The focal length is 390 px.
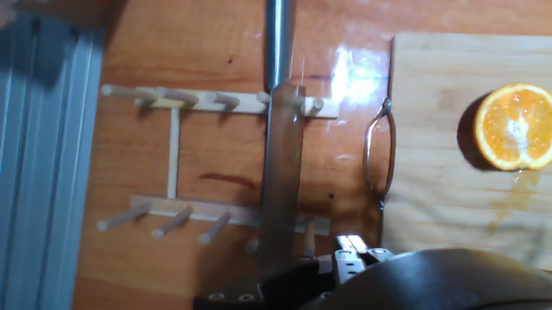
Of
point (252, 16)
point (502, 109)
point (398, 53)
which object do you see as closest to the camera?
point (502, 109)

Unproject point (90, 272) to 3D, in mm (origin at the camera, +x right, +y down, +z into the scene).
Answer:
(-214, 130, 440)

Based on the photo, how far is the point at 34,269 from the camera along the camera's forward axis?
1.462 ft

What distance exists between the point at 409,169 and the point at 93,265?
0.36m

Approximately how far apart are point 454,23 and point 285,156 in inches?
8.57

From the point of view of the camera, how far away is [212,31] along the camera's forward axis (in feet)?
1.35

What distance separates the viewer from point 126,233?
1.425 ft

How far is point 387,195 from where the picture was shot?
394 millimetres

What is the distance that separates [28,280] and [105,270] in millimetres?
95

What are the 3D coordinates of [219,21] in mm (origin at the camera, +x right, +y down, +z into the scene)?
(-65, -143, 412)

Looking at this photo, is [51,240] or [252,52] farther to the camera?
[51,240]

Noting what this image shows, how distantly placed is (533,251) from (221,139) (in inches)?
13.19

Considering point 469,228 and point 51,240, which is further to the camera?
point 51,240

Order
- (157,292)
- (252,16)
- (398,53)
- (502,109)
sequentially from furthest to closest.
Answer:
(157,292)
(252,16)
(398,53)
(502,109)

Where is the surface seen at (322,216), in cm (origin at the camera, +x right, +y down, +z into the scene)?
(4.3, 6.4, 41.4)

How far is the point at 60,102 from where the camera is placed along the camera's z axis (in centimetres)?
43.3

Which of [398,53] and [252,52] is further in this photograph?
[252,52]

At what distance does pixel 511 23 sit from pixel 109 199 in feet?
1.50

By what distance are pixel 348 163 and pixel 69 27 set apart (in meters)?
0.34

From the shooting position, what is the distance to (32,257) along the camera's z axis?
44.5cm

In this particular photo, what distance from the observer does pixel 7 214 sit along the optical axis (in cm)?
44.5

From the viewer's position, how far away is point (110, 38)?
16.65 inches

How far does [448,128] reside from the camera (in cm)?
38.3
